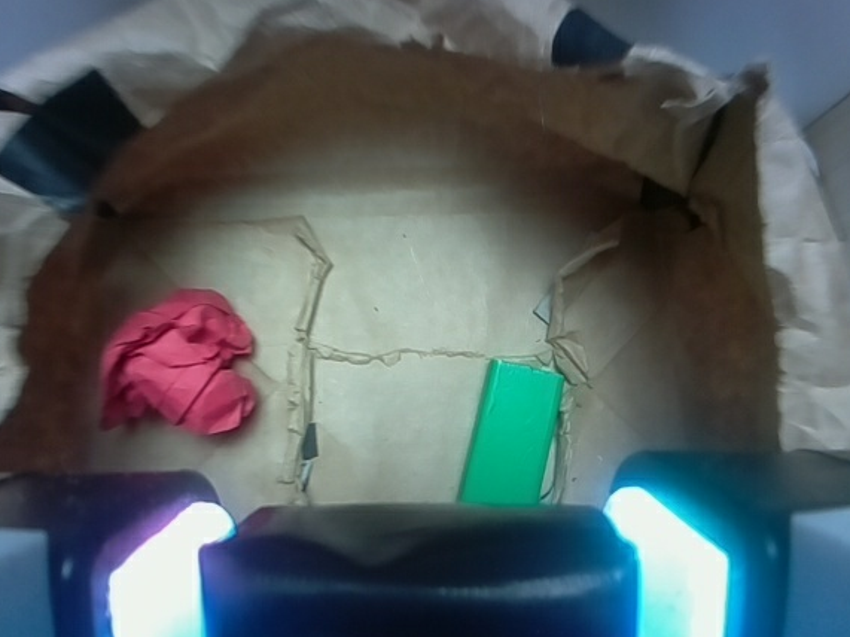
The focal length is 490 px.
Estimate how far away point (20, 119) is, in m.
0.12
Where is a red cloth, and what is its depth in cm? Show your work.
Position in the image: (168, 359)
Endpoints: (178, 290), (178, 424)
Size in pixels = 424 - 290 = 134 px
Actual size ≈ 5.4 cm
Distance = focal length × actual size / size in pixels = 490 × 5.4 / 134 = 19.7 cm
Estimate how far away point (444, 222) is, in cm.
21.3
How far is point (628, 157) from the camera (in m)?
0.15
